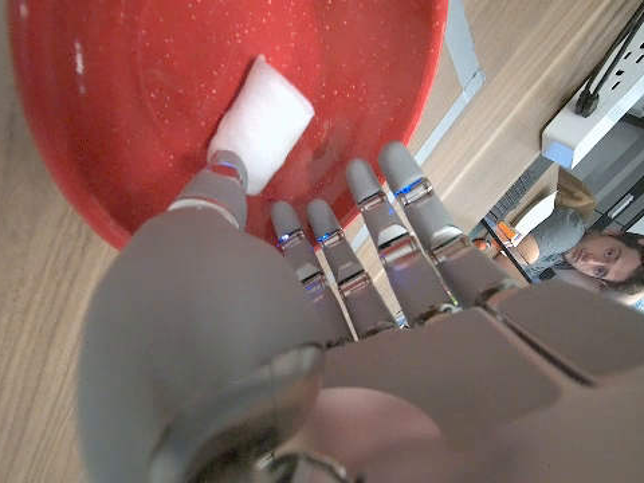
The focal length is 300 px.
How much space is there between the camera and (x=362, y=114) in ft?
0.576

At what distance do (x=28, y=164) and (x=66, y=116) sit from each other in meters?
0.063

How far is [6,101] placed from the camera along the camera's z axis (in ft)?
0.351

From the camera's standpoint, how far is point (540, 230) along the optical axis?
1090mm

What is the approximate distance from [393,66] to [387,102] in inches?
0.62

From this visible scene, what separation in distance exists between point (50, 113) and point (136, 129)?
5.2 centimetres

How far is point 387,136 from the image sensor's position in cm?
17.0

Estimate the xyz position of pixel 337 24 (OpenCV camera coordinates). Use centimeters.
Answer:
(0.7, -10.0, 15.6)

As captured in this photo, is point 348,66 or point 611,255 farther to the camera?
point 611,255

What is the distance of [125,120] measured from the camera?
0.397ft

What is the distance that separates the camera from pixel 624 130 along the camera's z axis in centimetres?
161.7

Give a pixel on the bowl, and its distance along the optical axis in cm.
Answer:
(77,161), 9.0 cm

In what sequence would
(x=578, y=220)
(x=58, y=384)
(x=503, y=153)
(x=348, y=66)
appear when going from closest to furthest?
(x=348, y=66) < (x=58, y=384) < (x=503, y=153) < (x=578, y=220)

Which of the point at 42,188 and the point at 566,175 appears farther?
the point at 566,175

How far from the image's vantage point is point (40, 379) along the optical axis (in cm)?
18.4

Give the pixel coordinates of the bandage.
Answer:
(260, 122)

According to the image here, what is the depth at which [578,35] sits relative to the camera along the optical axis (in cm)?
32.4

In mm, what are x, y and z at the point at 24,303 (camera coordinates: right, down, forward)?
(-162, 31, 151)

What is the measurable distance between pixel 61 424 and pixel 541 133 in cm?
60.3
